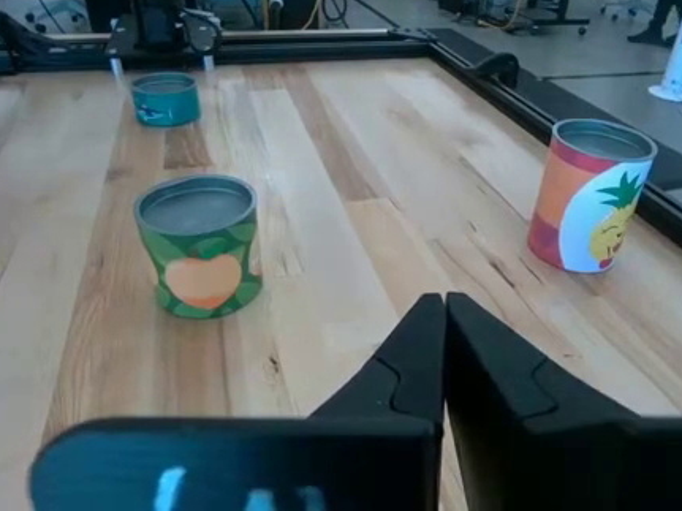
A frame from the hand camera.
Operator: Tell me if the small blue can would slide into a 4.8 inches opening without touching the sides. Return a boolean.
Robot: true
